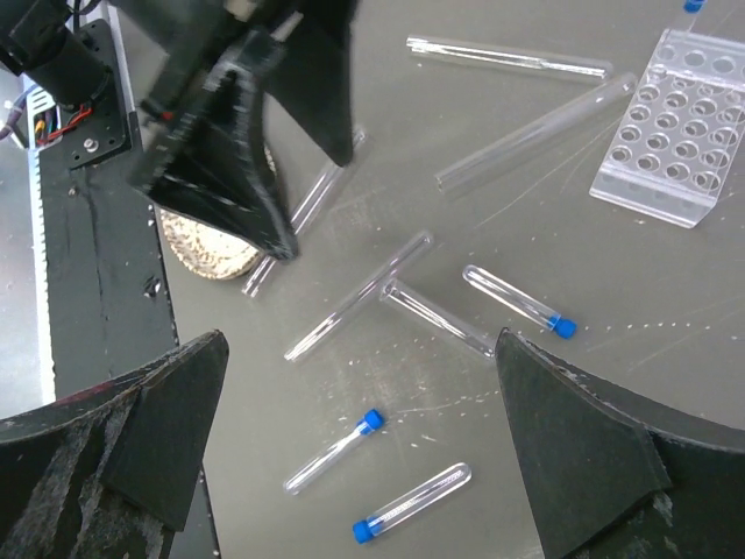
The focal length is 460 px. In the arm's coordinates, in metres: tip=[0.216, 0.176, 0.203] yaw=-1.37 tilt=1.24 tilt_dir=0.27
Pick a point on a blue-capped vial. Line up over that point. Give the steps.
Blue-capped vial: at (374, 419)
Spot straight below the gripper: (412, 404)
Gap right in the picture ≈ -0.026 m
Gap up in the picture ≈ -0.011 m
Picture right, in the arm's axes = (cos(yaw), sin(yaw)) = (cos(-1.37), sin(-1.37)) = (0.199, -0.980)
Picture up, in the arm's axes = (-sin(yaw), cos(yaw)) = (0.980, 0.199)
Move = gap right * picture right + gap up * picture up = -0.026 * (0.199, -0.980) + (-0.011) * (0.980, 0.199) = (-0.016, 0.023) m
New position = tip + move = (0.216, 0.176) + (-0.016, 0.023) = (0.200, 0.199) m
Length of the move = sqrt((-0.016)^2 + 0.023^2) = 0.028 m
Lined up already (within 0.02 m)? 0.028 >= 0.02, so no
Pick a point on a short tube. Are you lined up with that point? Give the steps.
Short tube: at (417, 247)
Spot straight below the gripper: (412, 404)
Gap right in the picture ≈ 0.007 m
Gap up in the picture ≈ 0.122 m
Picture right, in the arm's axes = (cos(yaw), sin(yaw)) = (cos(-1.37), sin(-1.37)) = (0.199, -0.980)
Picture up, in the arm's axes = (-sin(yaw), cos(yaw)) = (0.980, 0.199)
Move = gap right * picture right + gap up * picture up = 0.007 * (0.199, -0.980) + 0.122 * (0.980, 0.199) = (0.121, 0.017) m
New position = tip + move = (0.216, 0.176) + (0.121, 0.017) = (0.337, 0.193) m
Length of the move = sqrt(0.121^2 + 0.017^2) = 0.122 m
Lined up (within 0.02 m)? 0.122 >= 0.02, so no
